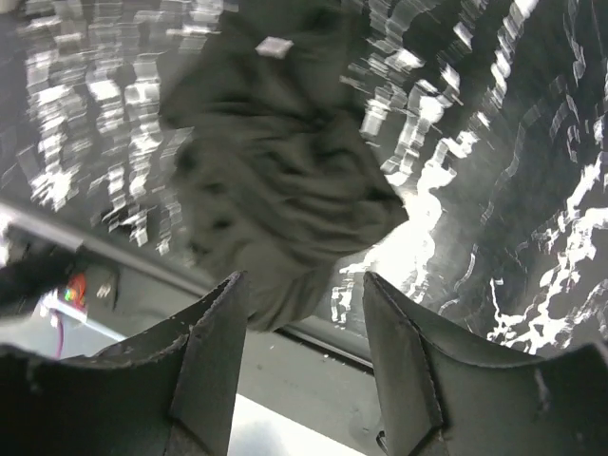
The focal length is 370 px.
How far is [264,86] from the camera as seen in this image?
12.58 inches

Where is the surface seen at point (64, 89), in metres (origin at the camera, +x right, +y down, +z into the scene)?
(-0.293, -0.171, 0.442)

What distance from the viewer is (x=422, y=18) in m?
0.31

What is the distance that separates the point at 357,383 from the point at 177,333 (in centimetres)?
39.8

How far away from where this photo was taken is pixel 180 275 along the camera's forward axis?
477 mm

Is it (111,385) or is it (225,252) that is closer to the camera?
(111,385)

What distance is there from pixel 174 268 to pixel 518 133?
408 millimetres

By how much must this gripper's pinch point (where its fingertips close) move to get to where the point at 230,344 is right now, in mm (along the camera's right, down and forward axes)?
(-23, 16, -32)

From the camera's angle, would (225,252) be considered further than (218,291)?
Yes

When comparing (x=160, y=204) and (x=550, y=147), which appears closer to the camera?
(x=550, y=147)

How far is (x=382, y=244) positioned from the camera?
0.38m

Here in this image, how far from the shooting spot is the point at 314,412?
473 mm

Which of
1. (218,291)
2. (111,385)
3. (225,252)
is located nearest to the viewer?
(111,385)

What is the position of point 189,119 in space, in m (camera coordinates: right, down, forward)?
(-0.122, -0.116, 0.382)

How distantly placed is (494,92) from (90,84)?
43.0cm

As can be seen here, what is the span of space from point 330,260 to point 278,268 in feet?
0.18

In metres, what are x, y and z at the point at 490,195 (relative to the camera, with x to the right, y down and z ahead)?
(0.166, -0.033, 0.335)

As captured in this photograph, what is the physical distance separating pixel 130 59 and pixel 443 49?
12.74 inches

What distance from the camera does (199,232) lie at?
1.438 feet

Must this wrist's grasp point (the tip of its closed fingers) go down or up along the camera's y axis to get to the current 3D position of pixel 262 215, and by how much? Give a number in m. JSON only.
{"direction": "up", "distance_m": 0.035}

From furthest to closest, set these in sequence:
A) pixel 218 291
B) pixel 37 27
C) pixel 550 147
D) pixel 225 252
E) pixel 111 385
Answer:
1. pixel 37 27
2. pixel 225 252
3. pixel 550 147
4. pixel 218 291
5. pixel 111 385

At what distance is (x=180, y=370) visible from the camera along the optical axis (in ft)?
0.24

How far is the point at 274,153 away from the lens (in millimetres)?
329

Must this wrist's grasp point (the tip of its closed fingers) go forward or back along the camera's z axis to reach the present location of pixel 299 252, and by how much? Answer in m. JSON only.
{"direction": "forward", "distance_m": 0.218}

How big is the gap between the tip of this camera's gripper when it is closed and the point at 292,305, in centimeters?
27.1

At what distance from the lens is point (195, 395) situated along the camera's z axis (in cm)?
8.1

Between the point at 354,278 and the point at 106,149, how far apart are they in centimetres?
33.6
